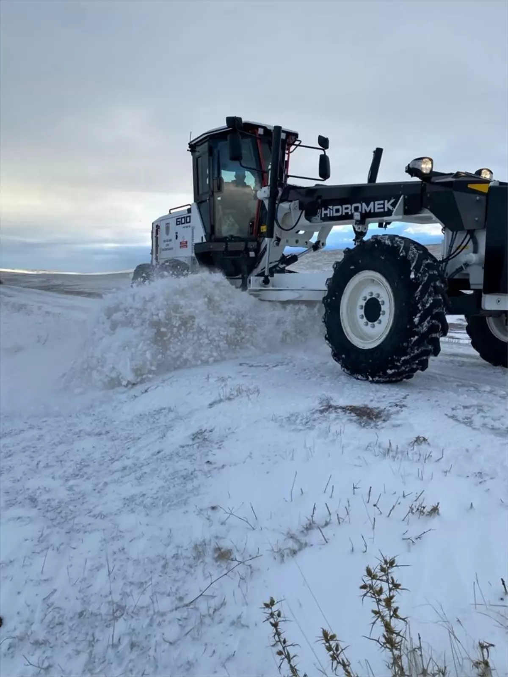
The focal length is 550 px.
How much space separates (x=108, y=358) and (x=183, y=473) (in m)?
2.91

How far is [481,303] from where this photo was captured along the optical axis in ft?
15.9

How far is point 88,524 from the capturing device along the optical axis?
333 centimetres

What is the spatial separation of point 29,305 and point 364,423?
1360 cm

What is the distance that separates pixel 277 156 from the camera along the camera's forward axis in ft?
22.1

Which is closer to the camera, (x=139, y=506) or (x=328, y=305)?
(x=139, y=506)

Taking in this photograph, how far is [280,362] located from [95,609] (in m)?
3.73

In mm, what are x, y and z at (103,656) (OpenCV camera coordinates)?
(-667, 1413, 2463)

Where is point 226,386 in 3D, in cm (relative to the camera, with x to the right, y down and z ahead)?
(-25, 45, 518)

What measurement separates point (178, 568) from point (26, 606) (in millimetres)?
780

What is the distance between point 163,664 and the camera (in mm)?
2383

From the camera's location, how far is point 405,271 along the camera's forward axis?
15.1 ft

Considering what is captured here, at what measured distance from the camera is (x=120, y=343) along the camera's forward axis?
6395mm

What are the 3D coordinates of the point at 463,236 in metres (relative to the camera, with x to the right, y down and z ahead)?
(1.90, -0.93, 5.04)

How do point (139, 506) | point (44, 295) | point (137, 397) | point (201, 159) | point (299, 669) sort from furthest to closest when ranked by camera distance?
point (44, 295)
point (201, 159)
point (137, 397)
point (139, 506)
point (299, 669)

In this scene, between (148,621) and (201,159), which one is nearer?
(148,621)

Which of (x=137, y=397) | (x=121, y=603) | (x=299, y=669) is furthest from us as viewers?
(x=137, y=397)

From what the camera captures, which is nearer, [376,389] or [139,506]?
[139,506]

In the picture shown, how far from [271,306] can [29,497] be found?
4223mm

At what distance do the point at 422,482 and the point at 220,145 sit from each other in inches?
267

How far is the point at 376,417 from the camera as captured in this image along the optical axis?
4008mm

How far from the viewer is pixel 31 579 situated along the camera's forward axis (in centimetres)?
296

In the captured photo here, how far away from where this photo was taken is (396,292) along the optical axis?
4684 millimetres
